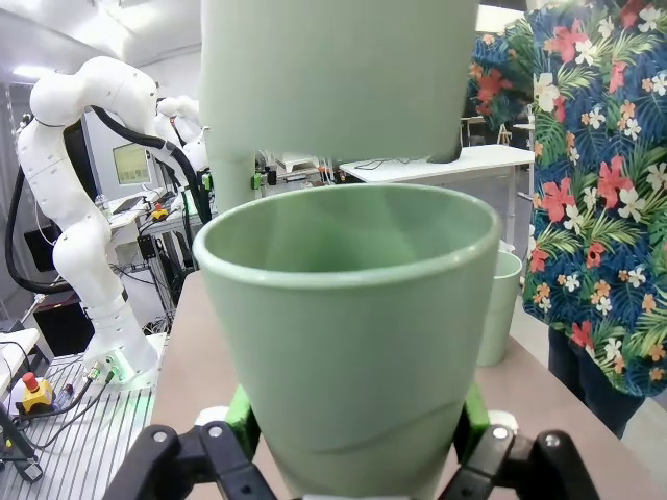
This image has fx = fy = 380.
please estimate depth for the lone mint cup @ [500, 308] 46.9 centimeters
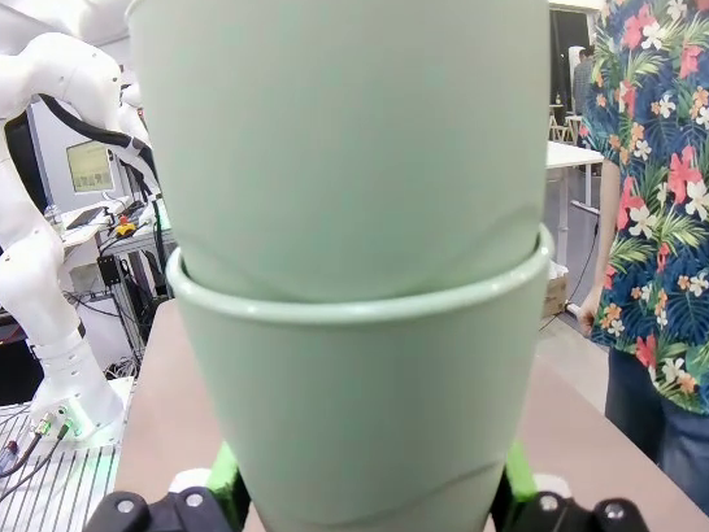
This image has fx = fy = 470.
please estimate depth for the lowest cup @ [368, 402] 6.6 centimeters
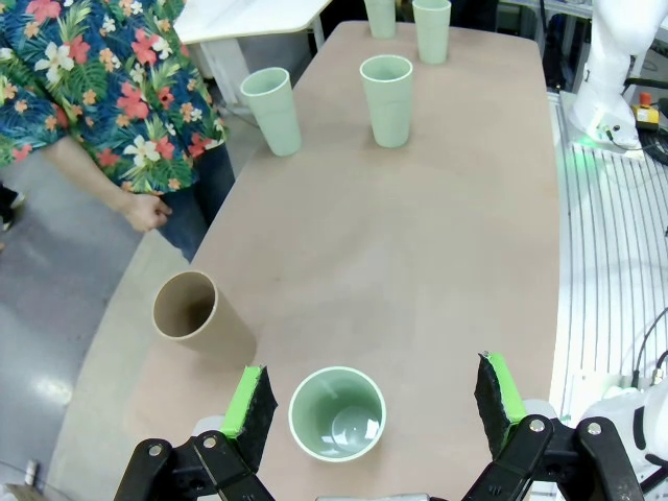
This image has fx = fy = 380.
please estimate depth for the tan cup @ [193, 312] 47.1 centimeters
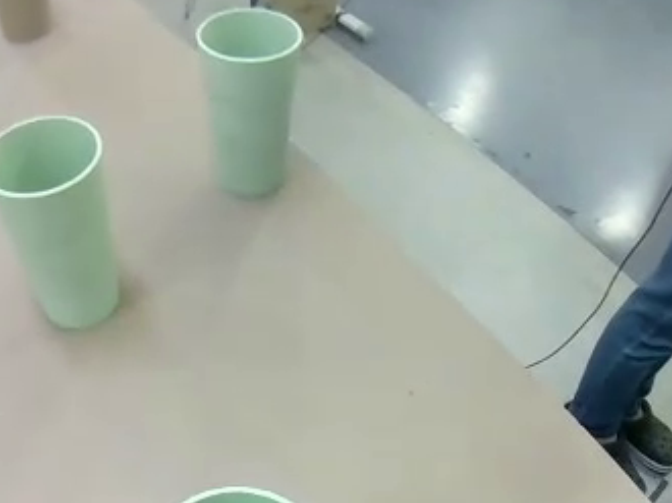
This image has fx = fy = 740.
please estimate depth for the spot at [609, 29] 289.5 centimeters
